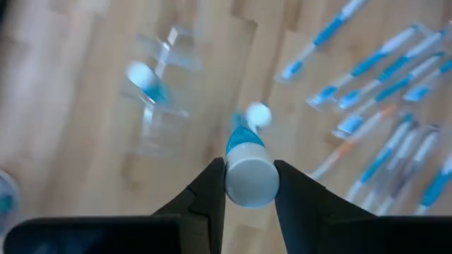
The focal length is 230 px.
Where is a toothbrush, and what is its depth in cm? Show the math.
Location: (396, 41)
Edge pixels: (311, 105), (418, 27)
Apparent size = √((418 − 311)² + (105 − 27)²) = 132 px
True size ≈ 17.6 cm
Distance = focal length × true size ÷ apparent size = 230 × 17.6 ÷ 132 = 30.7 cm
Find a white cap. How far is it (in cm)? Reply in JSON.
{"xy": [251, 171], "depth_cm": 8.9}
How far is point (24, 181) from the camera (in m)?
0.281
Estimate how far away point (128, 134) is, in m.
0.288
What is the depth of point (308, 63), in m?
0.295
